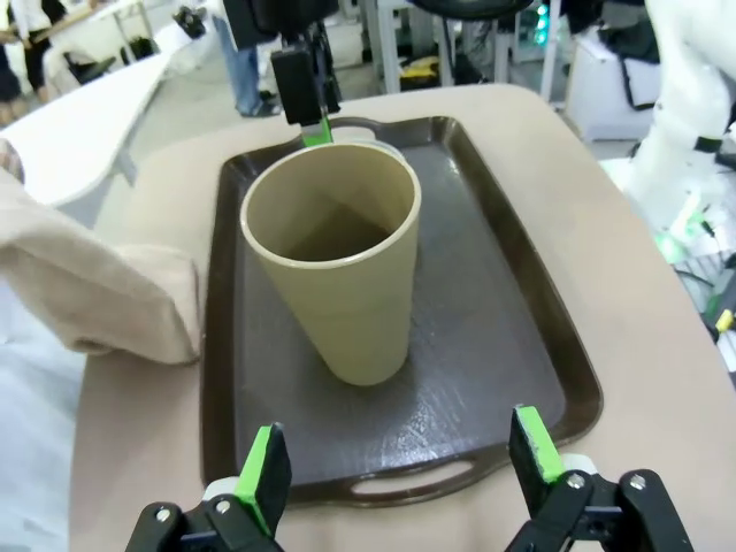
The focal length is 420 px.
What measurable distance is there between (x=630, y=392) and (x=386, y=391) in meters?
0.20

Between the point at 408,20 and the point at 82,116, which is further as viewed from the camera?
the point at 408,20

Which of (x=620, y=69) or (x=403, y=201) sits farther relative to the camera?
(x=620, y=69)

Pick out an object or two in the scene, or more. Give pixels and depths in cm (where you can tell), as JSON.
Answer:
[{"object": "beige mat", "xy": [105, 289], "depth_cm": 26.8}, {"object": "brown cup", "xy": [335, 259]}, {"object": "brown tray", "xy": [506, 346], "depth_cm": 31.5}]

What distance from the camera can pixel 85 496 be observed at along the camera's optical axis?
10.37 inches

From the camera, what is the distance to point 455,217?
40.3 centimetres

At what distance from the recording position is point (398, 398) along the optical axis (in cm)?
30.0

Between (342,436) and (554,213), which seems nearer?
(342,436)

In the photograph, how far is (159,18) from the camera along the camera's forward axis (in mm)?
2419

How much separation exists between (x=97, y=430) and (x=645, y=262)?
539mm

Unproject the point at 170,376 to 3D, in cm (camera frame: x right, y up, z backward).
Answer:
(-17.0, -8.2, -33.0)

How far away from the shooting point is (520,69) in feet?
7.72

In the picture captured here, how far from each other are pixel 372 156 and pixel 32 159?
88.9 centimetres

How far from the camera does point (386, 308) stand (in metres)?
0.22

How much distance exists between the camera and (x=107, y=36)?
235.1 cm

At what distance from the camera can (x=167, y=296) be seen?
0.974 ft

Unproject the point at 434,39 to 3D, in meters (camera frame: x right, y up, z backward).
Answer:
(0.376, 1.356, -2.045)

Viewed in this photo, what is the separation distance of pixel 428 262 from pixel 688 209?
1.471ft
